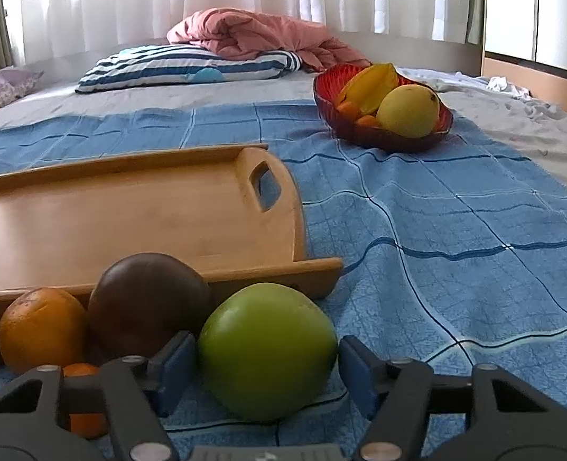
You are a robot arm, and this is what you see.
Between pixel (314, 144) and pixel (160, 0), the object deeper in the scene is pixel (160, 0).
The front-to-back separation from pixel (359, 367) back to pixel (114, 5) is 1.32 m.
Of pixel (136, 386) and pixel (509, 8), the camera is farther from pixel (509, 8).
